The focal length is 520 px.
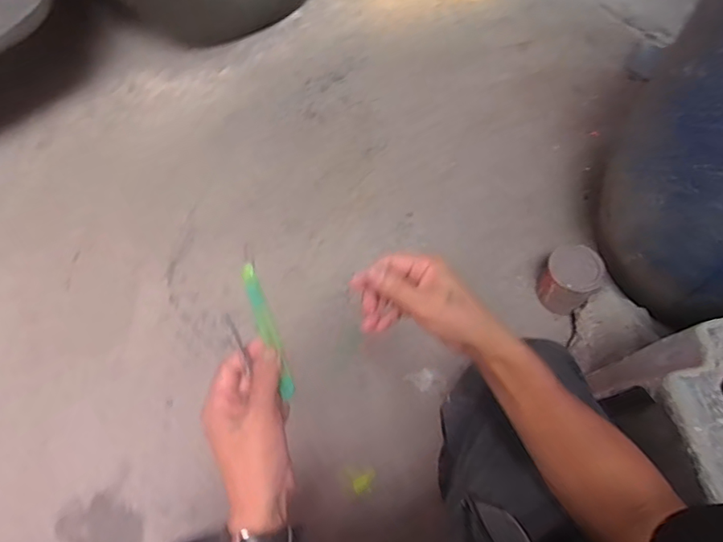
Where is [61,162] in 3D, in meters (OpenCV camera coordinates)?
(-0.738, -0.266, 1.284)

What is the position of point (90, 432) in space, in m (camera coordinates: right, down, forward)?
(-0.513, 0.305, 0.988)

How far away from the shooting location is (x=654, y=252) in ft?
2.797

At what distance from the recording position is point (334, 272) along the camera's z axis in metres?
1.125

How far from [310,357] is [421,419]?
238mm

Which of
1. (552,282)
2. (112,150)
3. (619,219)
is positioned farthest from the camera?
(112,150)

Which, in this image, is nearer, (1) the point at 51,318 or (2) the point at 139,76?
(1) the point at 51,318

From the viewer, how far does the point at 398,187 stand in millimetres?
1224

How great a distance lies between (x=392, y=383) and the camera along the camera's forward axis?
0.981 metres

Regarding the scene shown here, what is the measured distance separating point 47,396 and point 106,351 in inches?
5.22

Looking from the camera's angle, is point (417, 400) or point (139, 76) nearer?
point (417, 400)

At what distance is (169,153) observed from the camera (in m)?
1.284

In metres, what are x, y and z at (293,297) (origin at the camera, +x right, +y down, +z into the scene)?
(-0.142, 0.055, 1.095)

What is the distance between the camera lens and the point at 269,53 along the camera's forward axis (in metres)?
1.459

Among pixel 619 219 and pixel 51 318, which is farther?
pixel 51 318

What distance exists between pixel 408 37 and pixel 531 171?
1.673ft

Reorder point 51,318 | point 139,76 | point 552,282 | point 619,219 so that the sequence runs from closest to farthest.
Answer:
point 619,219, point 552,282, point 51,318, point 139,76

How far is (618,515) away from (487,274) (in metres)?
0.674

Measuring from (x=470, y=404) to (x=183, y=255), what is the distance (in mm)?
785

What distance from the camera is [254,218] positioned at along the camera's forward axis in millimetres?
1196

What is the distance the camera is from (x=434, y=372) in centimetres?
99.6

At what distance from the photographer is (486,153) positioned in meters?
1.247

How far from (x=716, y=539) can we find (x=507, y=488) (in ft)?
0.598
